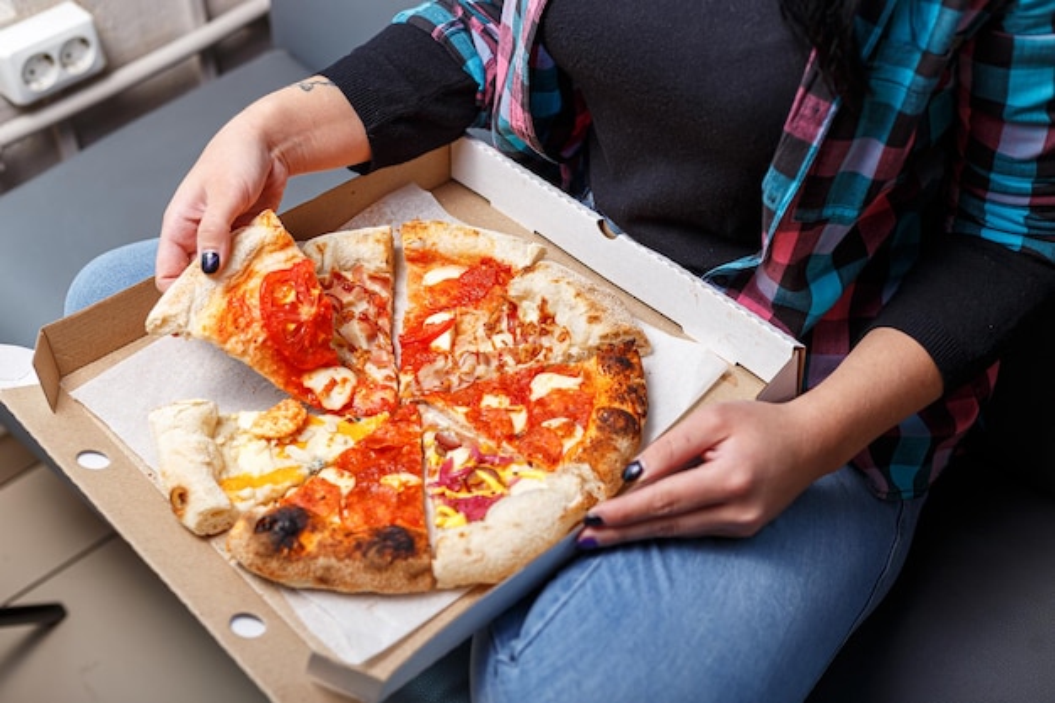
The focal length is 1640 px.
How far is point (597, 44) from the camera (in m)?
0.957
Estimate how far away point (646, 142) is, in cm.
98.2
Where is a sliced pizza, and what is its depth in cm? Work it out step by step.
Pixel: (401, 405)
Edges: (152, 422), (644, 388)
Span in pixels = sqrt((644 - 152)**2 + (422 - 388)**2) = 493 px
Actual span ~ 28.5 cm
Distance from the camera = focal length * actual span / span in pixels = 1640 * 28.5 / 493 = 94.8 cm
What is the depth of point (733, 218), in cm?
96.8
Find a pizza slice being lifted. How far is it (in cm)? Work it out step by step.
Pixel: (294, 314)
Edges: (179, 277), (393, 353)
Span in pixels = sqrt((393 - 179)**2 + (353 - 277)**2) = 227 px
Actual span ~ 13.2 cm
Distance from the camera = focal length * actual span / span in pixels = 1640 * 13.2 / 227 = 95.4 cm
